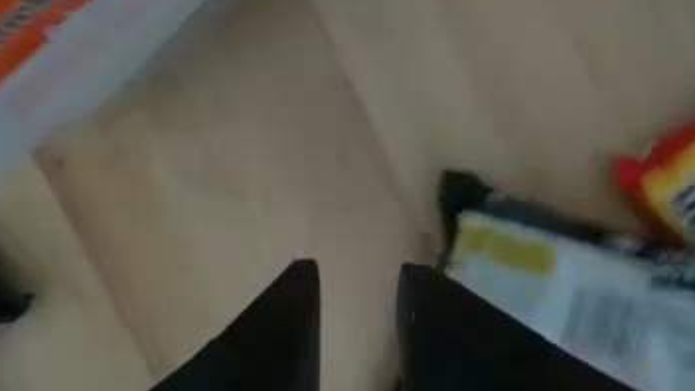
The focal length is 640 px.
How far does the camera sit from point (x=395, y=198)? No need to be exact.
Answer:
In this image, the depth of point (x=395, y=198) is roughly 28 cm.
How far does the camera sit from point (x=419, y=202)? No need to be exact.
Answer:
In this image, the depth of point (x=419, y=202) is roughly 29 cm.
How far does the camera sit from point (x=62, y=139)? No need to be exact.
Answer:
In this image, the depth of point (x=62, y=139) is roughly 27 cm.
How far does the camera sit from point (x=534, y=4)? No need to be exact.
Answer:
In this image, the depth of point (x=534, y=4) is roughly 28 cm.
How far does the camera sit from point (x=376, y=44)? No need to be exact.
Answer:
In this image, the depth of point (x=376, y=44) is roughly 28 cm.
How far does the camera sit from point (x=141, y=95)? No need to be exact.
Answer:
In this image, the depth of point (x=141, y=95) is roughly 27 cm.
